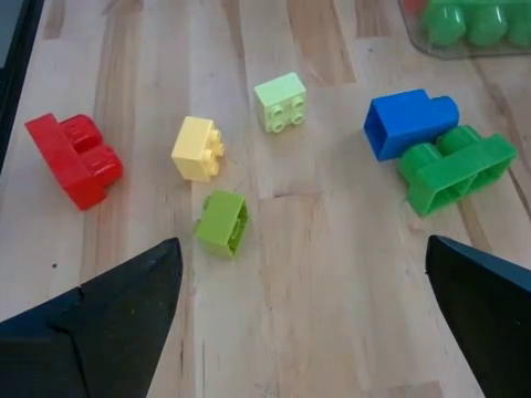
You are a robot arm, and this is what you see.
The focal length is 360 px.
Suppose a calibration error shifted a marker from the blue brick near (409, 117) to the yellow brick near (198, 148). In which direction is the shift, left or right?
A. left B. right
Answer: A
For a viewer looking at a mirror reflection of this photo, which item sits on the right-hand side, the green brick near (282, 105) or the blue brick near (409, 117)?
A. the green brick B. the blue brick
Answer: A
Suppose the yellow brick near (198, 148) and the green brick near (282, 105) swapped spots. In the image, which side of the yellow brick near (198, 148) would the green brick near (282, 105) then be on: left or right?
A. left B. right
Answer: A
